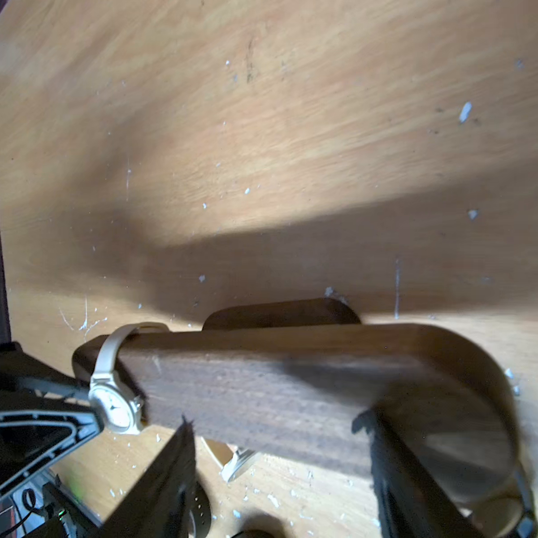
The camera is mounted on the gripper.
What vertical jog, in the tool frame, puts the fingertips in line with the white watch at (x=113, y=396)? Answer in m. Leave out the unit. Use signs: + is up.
-0.044
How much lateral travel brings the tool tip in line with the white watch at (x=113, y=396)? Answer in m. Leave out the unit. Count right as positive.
-0.089
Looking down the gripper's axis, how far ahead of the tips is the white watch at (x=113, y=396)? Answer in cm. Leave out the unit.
5.3
